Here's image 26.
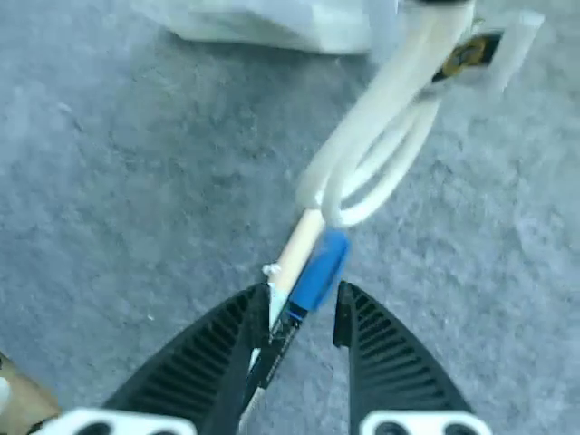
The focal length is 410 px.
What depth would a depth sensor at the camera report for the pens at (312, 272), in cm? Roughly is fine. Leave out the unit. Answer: 19
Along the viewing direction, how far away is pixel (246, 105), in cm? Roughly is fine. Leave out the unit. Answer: 22
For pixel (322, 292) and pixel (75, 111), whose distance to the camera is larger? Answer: pixel (75, 111)
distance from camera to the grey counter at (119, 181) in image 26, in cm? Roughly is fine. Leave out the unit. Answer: 22
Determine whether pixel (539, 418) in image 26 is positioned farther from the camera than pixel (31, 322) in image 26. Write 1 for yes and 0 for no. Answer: 0
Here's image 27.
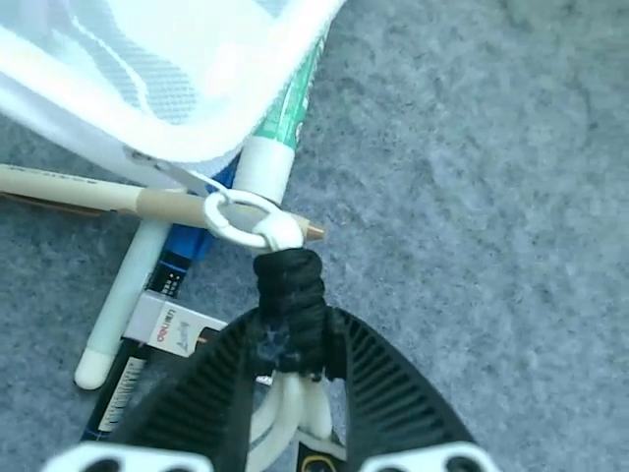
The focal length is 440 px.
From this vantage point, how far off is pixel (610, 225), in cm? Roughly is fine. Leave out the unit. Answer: 19
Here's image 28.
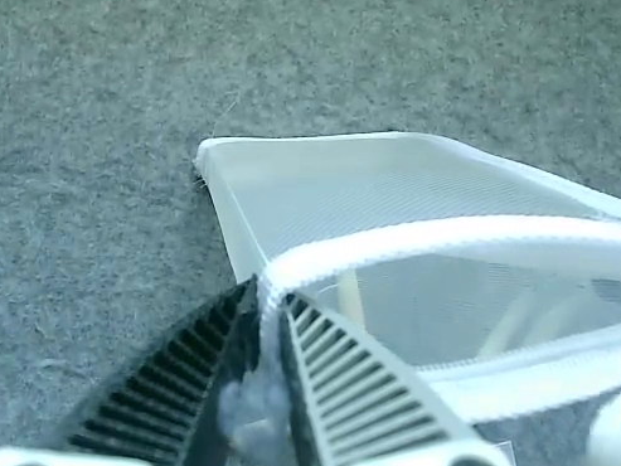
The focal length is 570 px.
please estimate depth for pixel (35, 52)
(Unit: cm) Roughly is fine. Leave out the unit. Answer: 33
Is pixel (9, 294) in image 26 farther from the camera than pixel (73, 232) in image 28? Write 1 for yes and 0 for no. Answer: 0
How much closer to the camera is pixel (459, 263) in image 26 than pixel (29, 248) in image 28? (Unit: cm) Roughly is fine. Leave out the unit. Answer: 11
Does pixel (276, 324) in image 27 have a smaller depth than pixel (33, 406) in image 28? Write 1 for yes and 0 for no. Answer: 1
